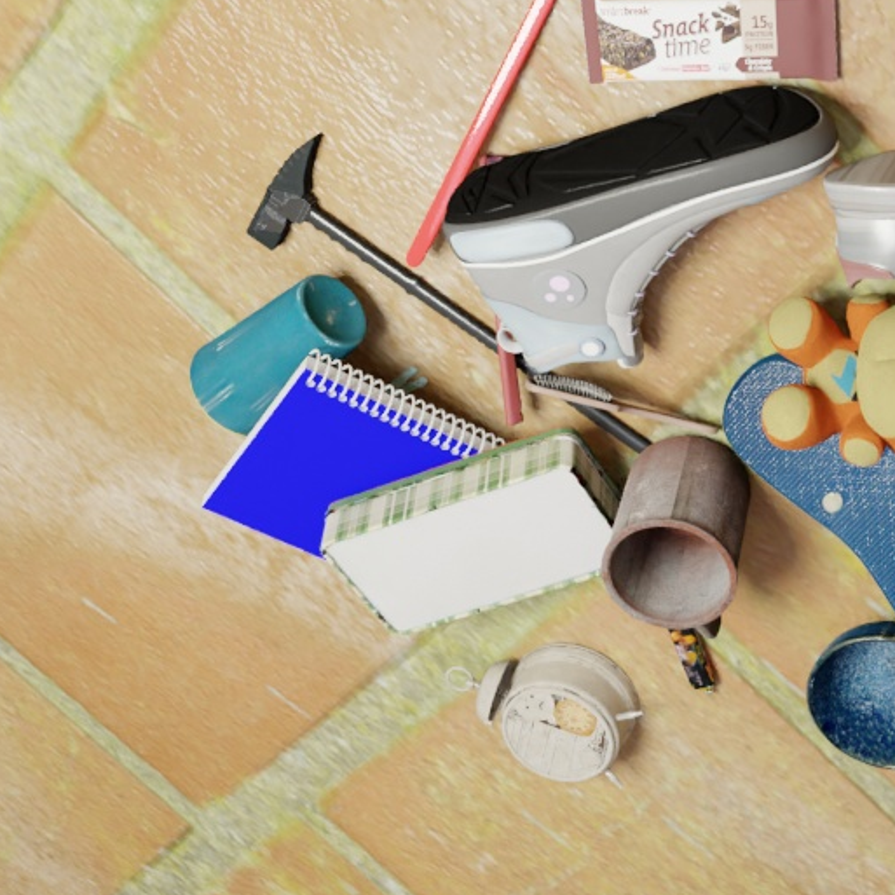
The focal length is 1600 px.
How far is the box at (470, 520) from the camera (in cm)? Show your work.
Opposite edges: (341, 573), (616, 488)
Actual size across the view ≈ 20.5 cm
Size in pixels = √((616 − 341)² + (573 − 488)²) = 288 px
Distance from the camera = focal length × actual size / size in pixels = 1600 × 20.5 / 288 = 113.9 cm
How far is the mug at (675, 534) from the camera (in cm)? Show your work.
Opposite edges: (675, 436), (675, 631)
Actual size across the view ≈ 13.3 cm
Size in pixels = 631 − 436 = 195 px
Distance from the camera = focal length × actual size / size in pixels = 1600 × 13.3 / 195 = 109.1 cm
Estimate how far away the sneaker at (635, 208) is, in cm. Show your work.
Opposite edges: (448, 248), (836, 131)
Actual size across the view ≈ 25.7 cm
Size in pixels = √((836 − 448)² + (248 − 131)²) = 405 px
Distance from the camera = focal length × actual size / size in pixels = 1600 × 25.7 / 405 = 101.5 cm
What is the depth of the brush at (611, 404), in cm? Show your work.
Opposite edges: (527, 379), (720, 427)
Actual size across the view ≈ 13.5 cm
Size in pixels = √((720 − 527)² + (427 − 379)²) = 199 px
Distance from the camera = focal length × actual size / size in pixels = 1600 × 13.5 / 199 = 108.5 cm
